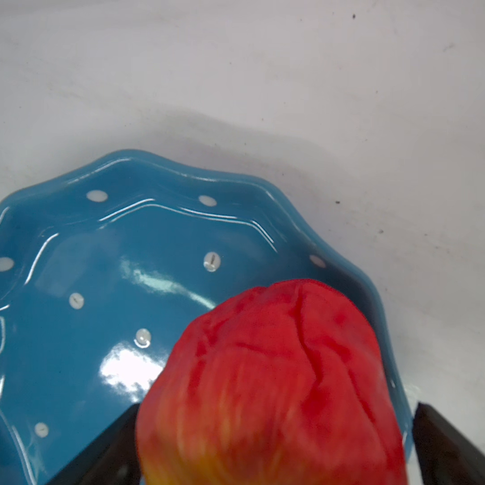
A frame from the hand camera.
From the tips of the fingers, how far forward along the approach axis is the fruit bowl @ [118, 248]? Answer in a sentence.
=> Counting only the direction the gripper points, the fruit bowl @ [118, 248] is ahead of the jaw tips by 4.7 cm.
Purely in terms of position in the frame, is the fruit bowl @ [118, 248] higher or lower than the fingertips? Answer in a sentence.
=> In the frame, the fruit bowl @ [118, 248] appears higher than the fingertips.
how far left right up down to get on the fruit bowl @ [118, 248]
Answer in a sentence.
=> Centering the claw on the fruit bowl @ [118, 248] means moving it 6.7 cm to the left and 3.6 cm up.
